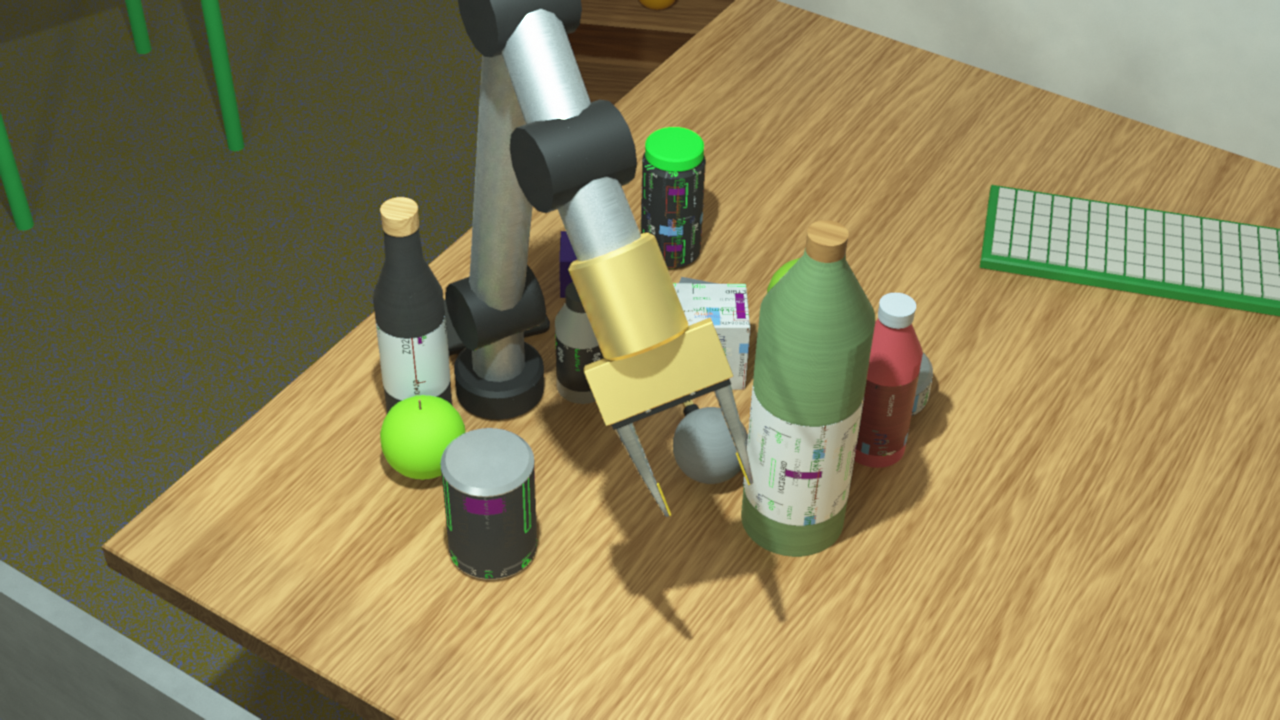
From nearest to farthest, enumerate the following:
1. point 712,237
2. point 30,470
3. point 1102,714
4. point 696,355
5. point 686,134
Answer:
point 696,355 < point 1102,714 < point 686,134 < point 712,237 < point 30,470

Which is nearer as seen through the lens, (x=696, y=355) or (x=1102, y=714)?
(x=696, y=355)

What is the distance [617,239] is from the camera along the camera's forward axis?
1122mm

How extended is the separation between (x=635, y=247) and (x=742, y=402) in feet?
1.322

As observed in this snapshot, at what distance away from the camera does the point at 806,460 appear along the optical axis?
1277mm

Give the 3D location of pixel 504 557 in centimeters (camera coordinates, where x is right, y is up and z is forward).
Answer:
(-11.0, -16.0, 131.2)

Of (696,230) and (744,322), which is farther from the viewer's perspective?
(696,230)

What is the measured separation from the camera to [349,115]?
2902 millimetres

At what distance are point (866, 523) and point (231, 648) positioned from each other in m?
0.991

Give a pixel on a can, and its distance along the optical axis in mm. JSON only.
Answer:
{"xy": [490, 503], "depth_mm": 1265}

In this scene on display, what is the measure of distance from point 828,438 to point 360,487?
0.417m

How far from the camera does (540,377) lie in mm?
1466

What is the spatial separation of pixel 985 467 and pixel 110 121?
197.1 cm

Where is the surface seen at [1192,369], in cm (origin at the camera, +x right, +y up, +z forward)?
(52.4, -0.9, 153.6)

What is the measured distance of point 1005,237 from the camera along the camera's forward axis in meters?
1.650

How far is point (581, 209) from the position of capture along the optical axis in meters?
1.118

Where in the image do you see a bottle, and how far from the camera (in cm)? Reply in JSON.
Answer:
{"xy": [409, 312], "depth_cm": 135.8}

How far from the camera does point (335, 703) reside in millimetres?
1985

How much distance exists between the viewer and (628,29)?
261.8cm
